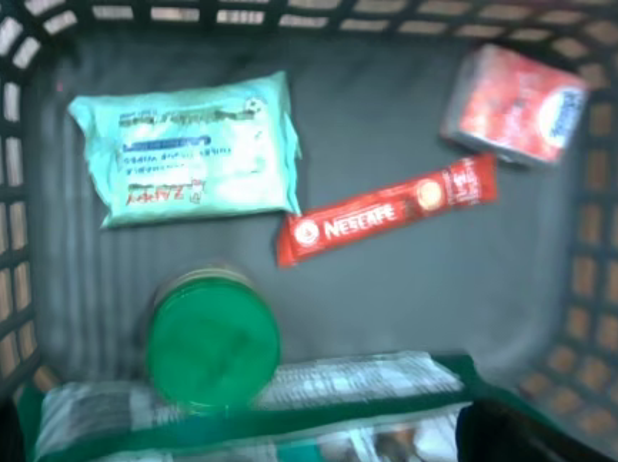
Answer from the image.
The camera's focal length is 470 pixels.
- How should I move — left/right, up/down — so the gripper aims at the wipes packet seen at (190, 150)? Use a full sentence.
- The horizontal and vertical correction to target the wipes packet seen at (190, 150) is 3.2 cm to the left and 1.1 cm up.
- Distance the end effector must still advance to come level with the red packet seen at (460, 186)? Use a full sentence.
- The fingertips would come level with the red packet seen at (460, 186) after a forward move of 21.8 cm.
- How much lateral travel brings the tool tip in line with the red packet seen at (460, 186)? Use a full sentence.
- Relative to the jaws, the side-to-side position of the red packet seen at (460, 186) is 13.8 cm to the right.
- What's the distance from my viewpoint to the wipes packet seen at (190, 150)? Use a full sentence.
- The camera sees the wipes packet seen at (190, 150) at a depth of 26.2 cm.
